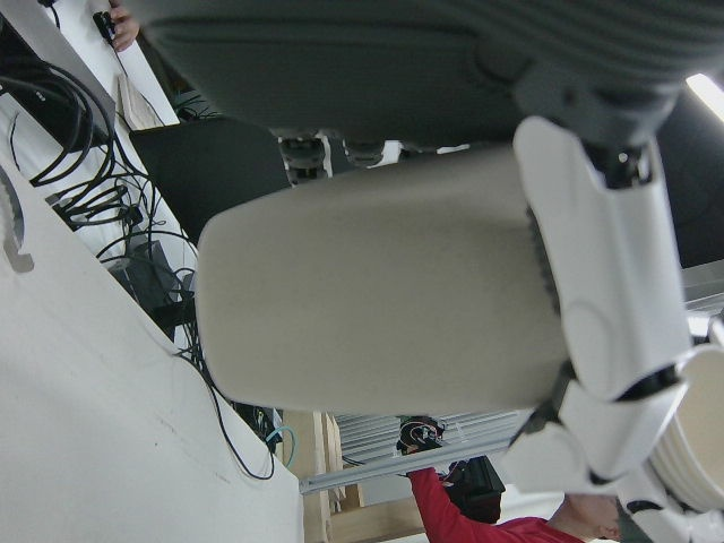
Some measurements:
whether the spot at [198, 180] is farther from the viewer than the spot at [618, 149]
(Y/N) Y
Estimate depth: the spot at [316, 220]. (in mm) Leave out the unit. 123
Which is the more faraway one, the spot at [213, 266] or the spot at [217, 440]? spot at [217, 440]
